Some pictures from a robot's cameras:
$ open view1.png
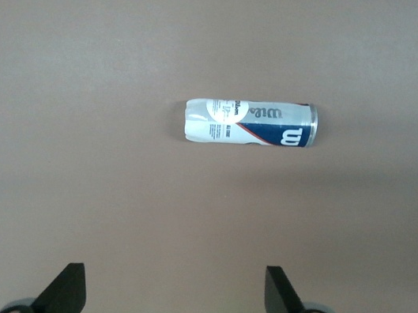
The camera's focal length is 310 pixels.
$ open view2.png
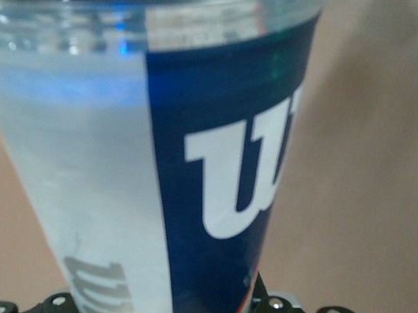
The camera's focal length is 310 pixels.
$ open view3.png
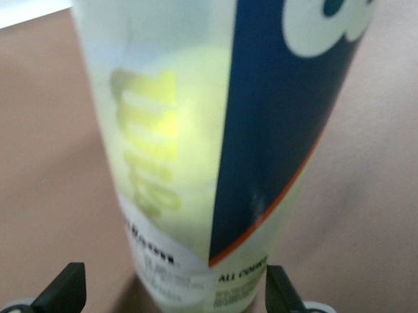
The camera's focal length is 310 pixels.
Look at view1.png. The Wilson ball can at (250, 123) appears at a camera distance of 505 millimetres.
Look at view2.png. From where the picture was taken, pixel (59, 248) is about 77 millimetres away.
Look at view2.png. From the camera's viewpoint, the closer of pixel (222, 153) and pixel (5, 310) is pixel (222, 153).
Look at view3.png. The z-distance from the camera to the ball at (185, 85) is 74 millimetres.
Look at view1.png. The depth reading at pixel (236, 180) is 602 millimetres.
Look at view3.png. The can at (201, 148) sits 85 millimetres from the camera.
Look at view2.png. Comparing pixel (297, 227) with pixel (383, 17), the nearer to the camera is pixel (297, 227).
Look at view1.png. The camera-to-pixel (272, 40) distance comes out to 547 millimetres.
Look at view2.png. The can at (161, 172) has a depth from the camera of 61 millimetres.
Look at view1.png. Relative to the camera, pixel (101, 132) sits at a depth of 583 millimetres.
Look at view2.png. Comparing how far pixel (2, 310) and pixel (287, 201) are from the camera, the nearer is pixel (2, 310).
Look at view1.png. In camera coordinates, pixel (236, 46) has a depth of 550 millimetres.
